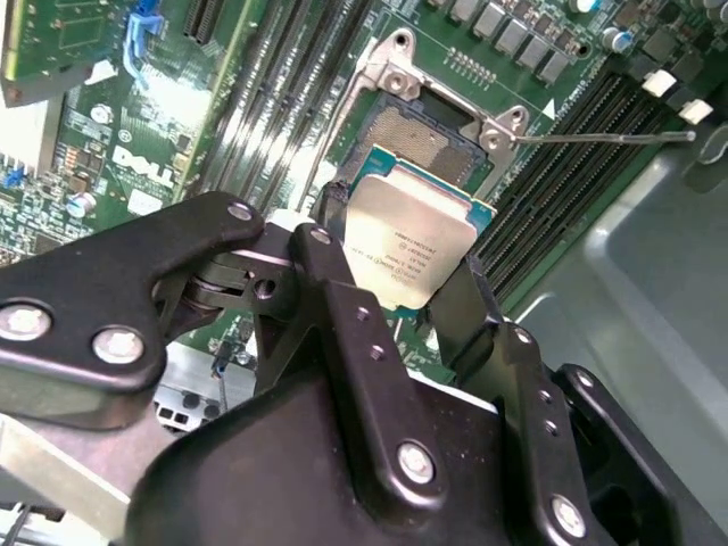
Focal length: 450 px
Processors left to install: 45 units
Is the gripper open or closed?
The gripper is closed around a processor chip.

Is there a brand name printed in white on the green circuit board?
Yes, it says DELL.

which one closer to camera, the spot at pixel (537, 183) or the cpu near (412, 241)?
cpu near (412, 241)

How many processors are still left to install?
There are 45 units left to install.

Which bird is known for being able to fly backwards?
The hummingbird

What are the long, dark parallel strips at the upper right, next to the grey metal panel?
Memory slots

